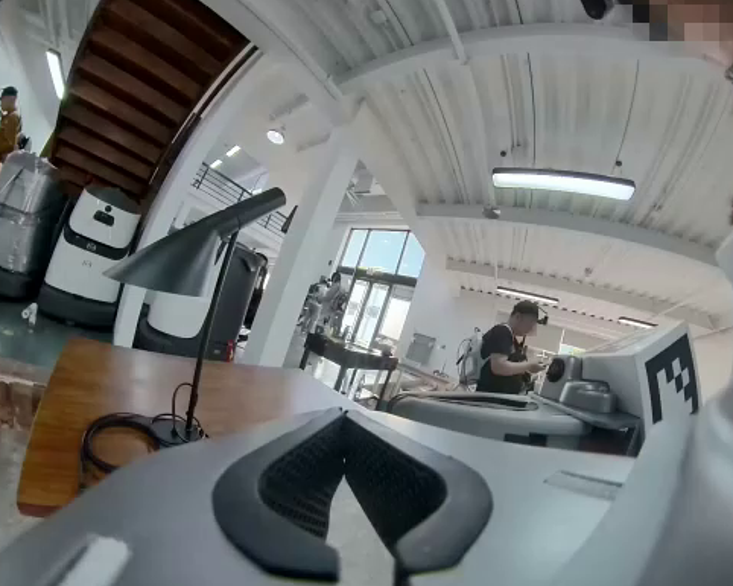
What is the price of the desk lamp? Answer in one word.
Unknown
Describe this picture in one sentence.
A dark gripper is over a pale surface beside a wooden table with a grey desk lamp, in a bright white workshop where a person in a dark cap and dark clothes stands among machines.
Can you measure point column 196, row 198 to the lamp @ column 198, row 256 (m)? Roughly is fine.
7.1
The lamp @ column 198, row 256 further away than point column 382, row 279?
No.
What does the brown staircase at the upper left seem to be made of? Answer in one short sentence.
It seems to be made of wood.
